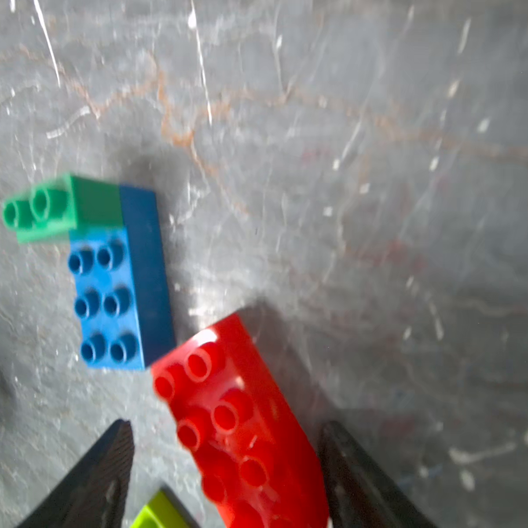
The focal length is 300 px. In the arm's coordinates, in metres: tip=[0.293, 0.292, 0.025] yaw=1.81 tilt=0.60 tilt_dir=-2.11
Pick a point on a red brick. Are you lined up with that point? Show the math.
Red brick: at (235, 421)
Where the gripper would land, going straight down: (233, 433)
Error right in the picture: about 0.004 m
Error up in the picture: about 0.008 m
Picture right, in the arm's axes = (cos(yaw), sin(yaw)) = (cos(1.81), sin(1.81)) = (-0.237, 0.972)
Picture up, in the arm's axes = (-sin(yaw), cos(yaw)) = (-0.972, -0.237)
Move = error right * picture right + error up * picture up = 0.004 * (-0.237, 0.972) + 0.008 * (-0.972, -0.237) = (-0.009, 0.002) m
New position = tip + move = (0.293, 0.292) + (-0.009, 0.002) = (0.284, 0.294) m
Distance to move = sqrt((-0.009)^2 + 0.002^2) = 0.009 m
Lined up (within 0.02 m)? 0.009 < 0.02, so yes
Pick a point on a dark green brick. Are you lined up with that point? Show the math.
Dark green brick: at (56, 209)
Where the gripper would land, going straight down: (233, 433)
Error right in the picture: about -0.048 m
Error up in the picture: about 0.066 m
Picture right, in the arm's axes = (cos(yaw), sin(yaw)) = (cos(1.81), sin(1.81)) = (-0.237, 0.972)
Picture up, in the arm's axes = (-sin(yaw), cos(yaw)) = (-0.972, -0.237)
Move = error right * picture right + error up * picture up = -0.048 * (-0.237, 0.972) + 0.066 * (-0.972, -0.237) = (-0.053, -0.062) m
New position = tip + move = (0.293, 0.292) + (-0.053, -0.062) = (0.240, 0.230) m
Distance to move = sqrt((-0.053)^2 + (-0.062)^2) = 0.082 m
Lined up (within 0.02 m)? 0.082 >= 0.02, so no
